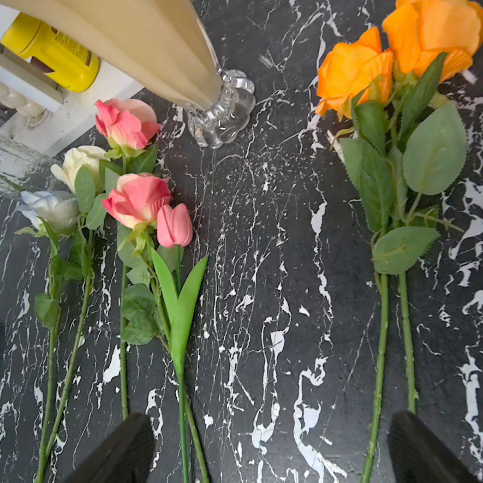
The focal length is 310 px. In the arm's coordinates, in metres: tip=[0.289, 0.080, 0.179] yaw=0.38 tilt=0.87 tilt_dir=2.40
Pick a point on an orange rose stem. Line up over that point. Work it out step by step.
Orange rose stem: pixel (381, 277)
Spot straight below the gripper: (372, 384)
Gap right in the image ≈ 0.015 m
Gap up in the image ≈ 0.075 m
Image right, in the arm's axes = (cos(yaw), sin(yaw)) = (cos(0.38), sin(0.38)) = (0.929, 0.371)
Image up, in the arm's axes = (-sin(yaw), cos(yaw)) = (-0.371, 0.929)
Move = gap right × image right + gap up × image up = 0.015 × (0.929, 0.371) + 0.075 × (-0.371, 0.929) = (-0.014, 0.075) m
Goal = tip + move = (0.289, 0.080) + (-0.014, 0.075) = (0.275, 0.155) m
Distance to move = √((-0.014)² + 0.075²) = 0.076 m
Lined up already (within 0.02 m)? 0.076 ≥ 0.02, so no
